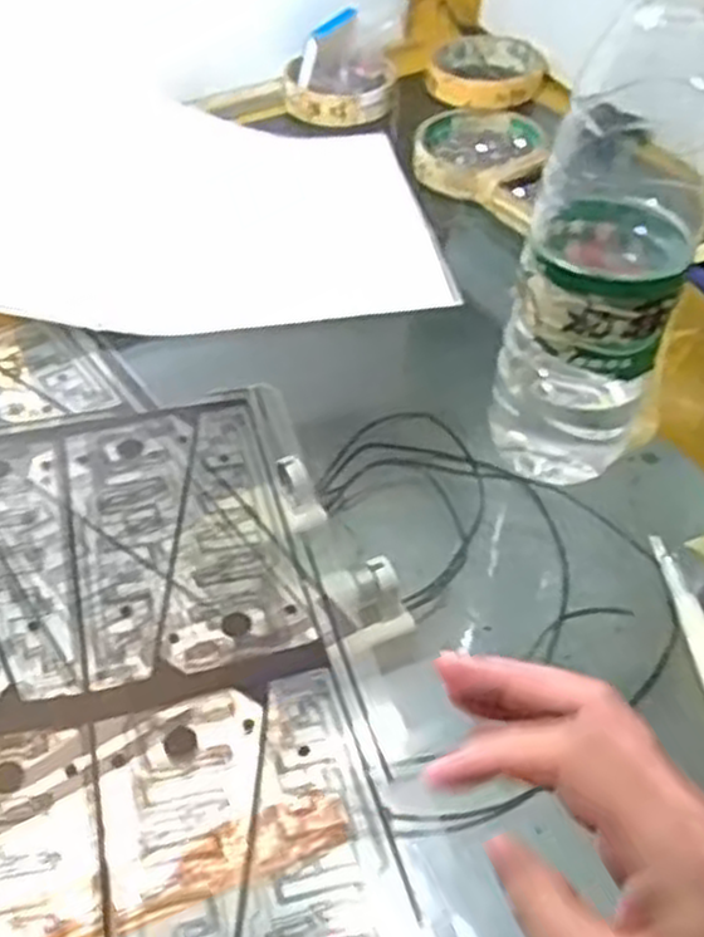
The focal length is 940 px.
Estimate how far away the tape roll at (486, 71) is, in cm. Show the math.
Edges: (424, 71), (547, 71)
Real size ≈ 9.6 cm
Size in the image = 547 - 424 = 123 px
Depth = focal length · real size / size in the image = 940 · 9.6 / 123 = 73.4 cm
